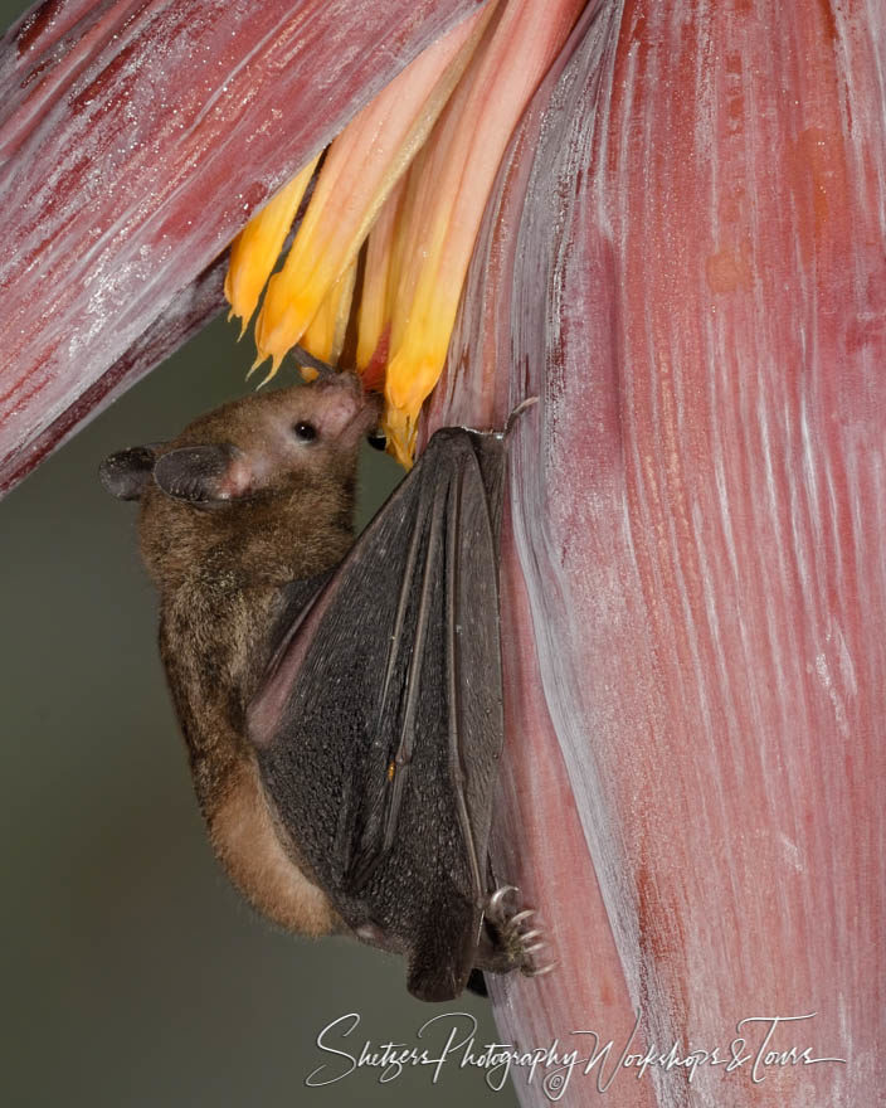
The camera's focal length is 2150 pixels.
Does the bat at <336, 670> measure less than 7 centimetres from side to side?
Yes
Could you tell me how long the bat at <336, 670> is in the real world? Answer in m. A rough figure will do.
0.09 metres
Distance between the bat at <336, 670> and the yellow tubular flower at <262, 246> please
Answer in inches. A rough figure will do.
3 inches
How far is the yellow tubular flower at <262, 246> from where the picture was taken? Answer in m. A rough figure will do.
0.28 metres
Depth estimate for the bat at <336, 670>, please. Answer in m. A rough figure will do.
0.32 metres
